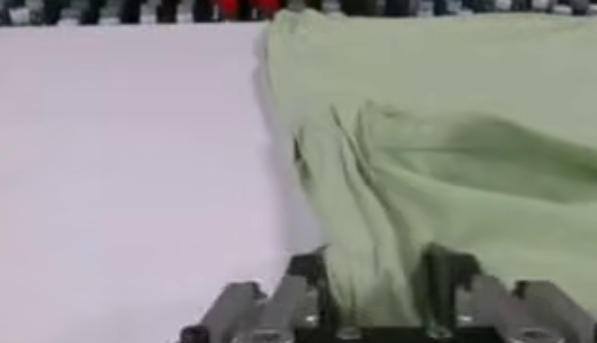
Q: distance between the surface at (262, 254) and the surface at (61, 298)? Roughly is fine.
3 inches.

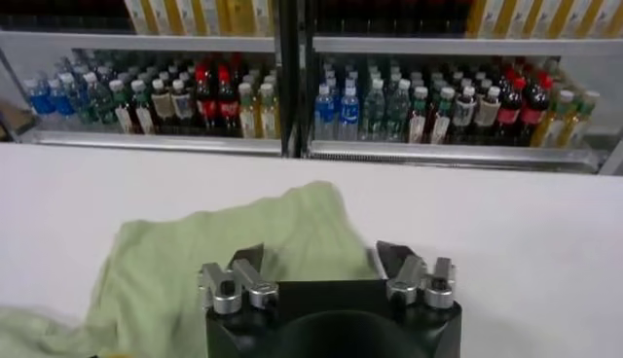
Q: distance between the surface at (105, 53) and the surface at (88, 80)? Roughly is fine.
9 inches.

